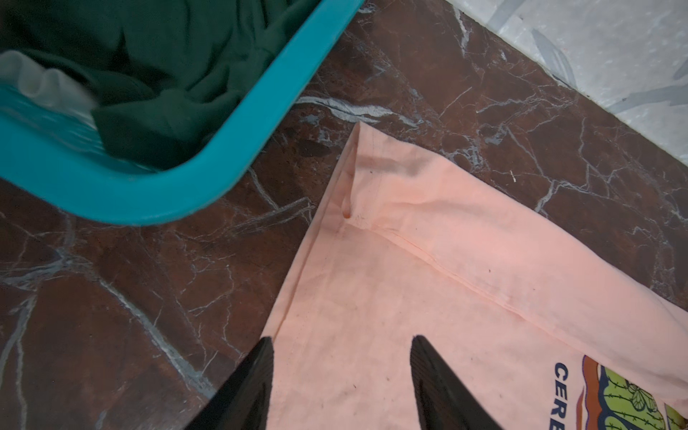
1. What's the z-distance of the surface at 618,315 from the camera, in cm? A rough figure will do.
Depth: 24 cm.
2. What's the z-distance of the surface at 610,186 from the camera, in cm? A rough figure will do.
Depth: 28 cm.
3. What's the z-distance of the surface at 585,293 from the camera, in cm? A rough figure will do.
Depth: 23 cm.
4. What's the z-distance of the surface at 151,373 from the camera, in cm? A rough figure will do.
Depth: 14 cm.
